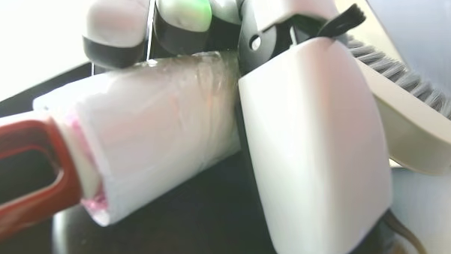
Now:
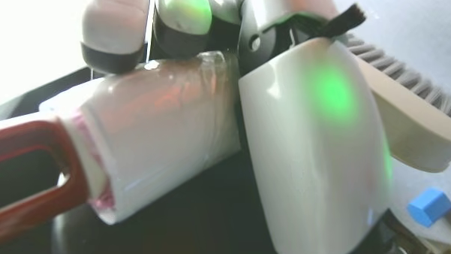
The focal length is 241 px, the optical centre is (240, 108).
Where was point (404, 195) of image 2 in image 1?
out of view
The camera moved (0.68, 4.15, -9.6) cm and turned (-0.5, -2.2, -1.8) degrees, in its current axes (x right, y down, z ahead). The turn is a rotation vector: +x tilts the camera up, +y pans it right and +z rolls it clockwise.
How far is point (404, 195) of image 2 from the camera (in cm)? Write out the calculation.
Same point in image 1: out of view, so can't triangulate
Estimated depth: about 32.2 cm
